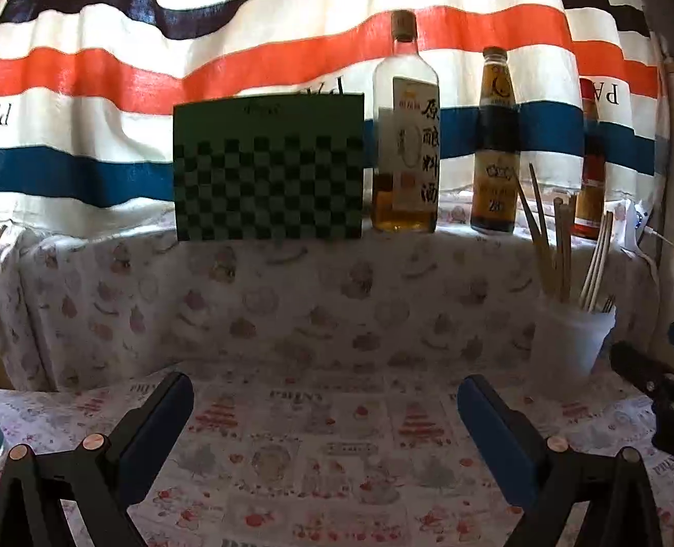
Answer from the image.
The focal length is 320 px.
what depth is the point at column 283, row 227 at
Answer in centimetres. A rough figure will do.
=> 27 cm
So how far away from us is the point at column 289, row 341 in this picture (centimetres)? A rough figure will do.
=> 32 cm
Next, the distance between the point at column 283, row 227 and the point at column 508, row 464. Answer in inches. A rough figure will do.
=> 10 in
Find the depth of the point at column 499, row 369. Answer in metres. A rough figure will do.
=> 0.32 m
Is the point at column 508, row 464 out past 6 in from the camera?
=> No
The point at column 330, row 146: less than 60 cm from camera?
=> Yes
